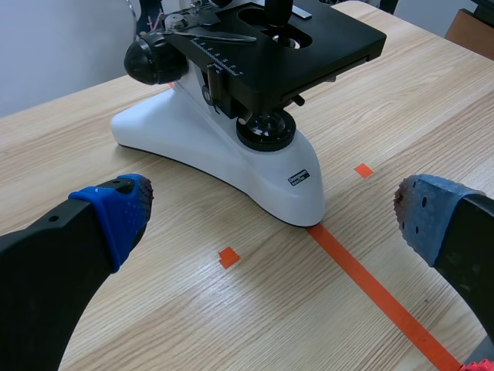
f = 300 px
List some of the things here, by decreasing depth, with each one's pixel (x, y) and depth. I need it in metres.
- brown cardboard box: [466, 31], 0.922 m
- orange tape: [363, 170], 0.401 m
- orange tape: [228, 257], 0.321 m
- orange tape: [421, 338], 0.276 m
- white and black microscope: [235, 67], 0.217 m

